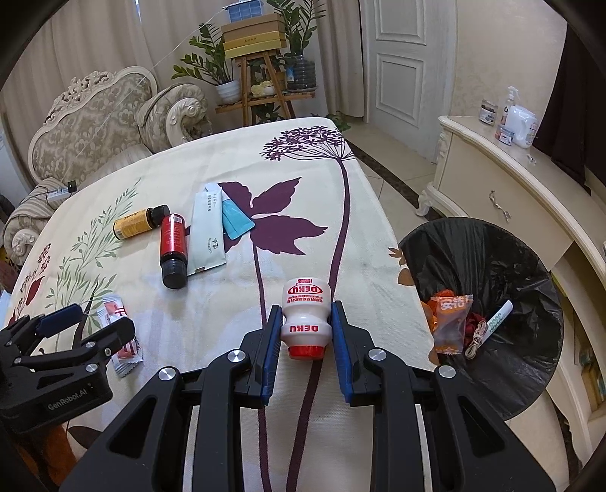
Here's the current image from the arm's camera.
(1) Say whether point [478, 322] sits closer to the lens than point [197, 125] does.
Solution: yes
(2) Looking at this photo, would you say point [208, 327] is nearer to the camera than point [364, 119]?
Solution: yes
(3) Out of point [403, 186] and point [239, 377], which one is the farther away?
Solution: point [403, 186]
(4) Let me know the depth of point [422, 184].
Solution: about 1.238 meters
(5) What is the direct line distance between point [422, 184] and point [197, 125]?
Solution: about 1.327 meters
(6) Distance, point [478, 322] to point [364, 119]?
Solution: about 2.117 meters
